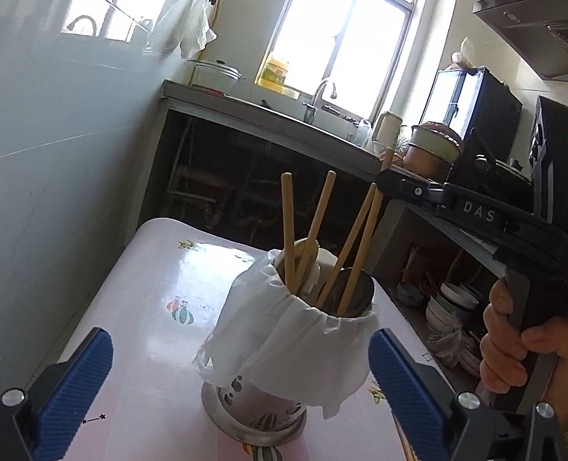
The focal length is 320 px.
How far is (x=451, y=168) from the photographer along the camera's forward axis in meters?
1.130

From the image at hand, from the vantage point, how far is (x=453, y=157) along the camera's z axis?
108.6cm

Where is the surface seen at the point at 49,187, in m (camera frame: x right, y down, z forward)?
(-0.465, -0.094, 0.510)

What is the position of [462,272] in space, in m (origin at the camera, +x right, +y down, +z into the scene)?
(0.790, 0.167, 1.232)

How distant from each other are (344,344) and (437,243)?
1.145 metres

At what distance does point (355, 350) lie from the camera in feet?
0.739

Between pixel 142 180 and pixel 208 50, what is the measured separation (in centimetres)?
84.0

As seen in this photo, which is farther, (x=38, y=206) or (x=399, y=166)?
(x=399, y=166)

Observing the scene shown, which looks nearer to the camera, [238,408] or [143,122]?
[238,408]

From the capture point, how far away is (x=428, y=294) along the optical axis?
1045 mm

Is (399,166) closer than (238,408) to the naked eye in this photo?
No

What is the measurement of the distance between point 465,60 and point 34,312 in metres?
1.857

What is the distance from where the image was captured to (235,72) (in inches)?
53.90

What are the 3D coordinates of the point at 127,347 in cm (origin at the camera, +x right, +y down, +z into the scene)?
(-16.8, 12.9, 30.0)

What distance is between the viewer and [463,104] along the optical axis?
47.54 inches

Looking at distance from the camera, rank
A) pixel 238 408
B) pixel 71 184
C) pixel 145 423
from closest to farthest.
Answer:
pixel 145 423 < pixel 238 408 < pixel 71 184

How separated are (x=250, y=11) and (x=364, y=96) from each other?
861mm

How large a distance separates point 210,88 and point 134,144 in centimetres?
55.6

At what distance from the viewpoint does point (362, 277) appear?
0.263m

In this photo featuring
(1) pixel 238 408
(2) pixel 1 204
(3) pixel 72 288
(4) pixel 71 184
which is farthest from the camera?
(3) pixel 72 288

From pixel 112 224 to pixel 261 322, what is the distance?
1036 mm

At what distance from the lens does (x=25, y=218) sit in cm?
44.4

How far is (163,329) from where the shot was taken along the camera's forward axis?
1.158 ft
